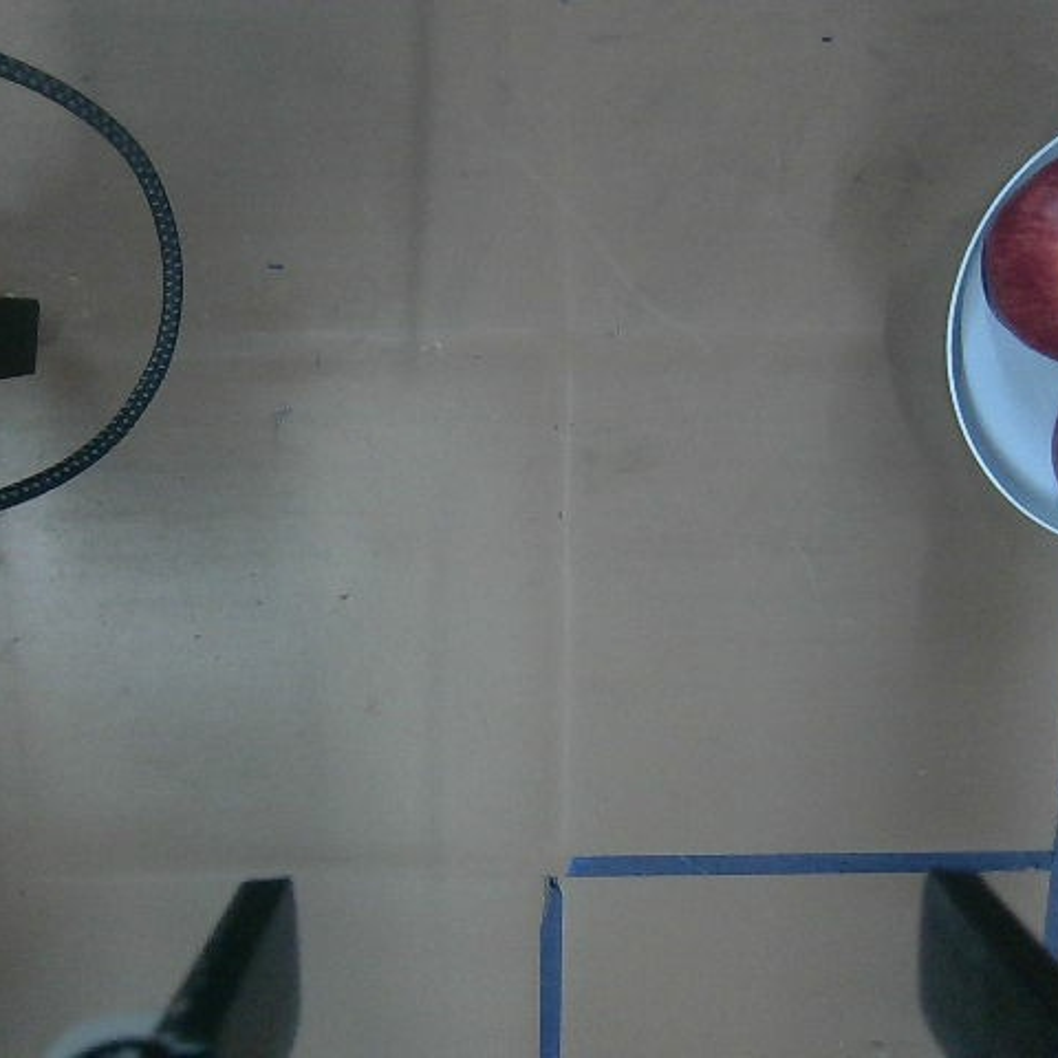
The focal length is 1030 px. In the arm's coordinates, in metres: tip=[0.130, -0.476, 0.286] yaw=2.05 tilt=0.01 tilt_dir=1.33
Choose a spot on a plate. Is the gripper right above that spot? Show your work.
Plate: at (1003, 386)
Going straight down, the gripper lands at: (549, 581)
Error right in the image ≈ 0.192 m
Error up in the image ≈ 0.081 m
Image right, in the arm's axes = (cos(yaw), sin(yaw)) = (cos(2.05), sin(2.05)) = (-0.461, 0.887)
Image up, in the arm's axes = (-sin(yaw), cos(yaw)) = (-0.887, -0.461)
Move = error right × image right + error up × image up = 0.192 × (-0.461, 0.887) + 0.081 × (-0.887, -0.461) = (-0.160, 0.133) m
Target = tip + move = (0.130, -0.476) + (-0.160, 0.133) = (-0.030, -0.343) m
Distance to move = √((-0.160)² + 0.133²) = 0.208 m
Lined up (within 0.02 m)? 0.208 ≥ 0.02, so no
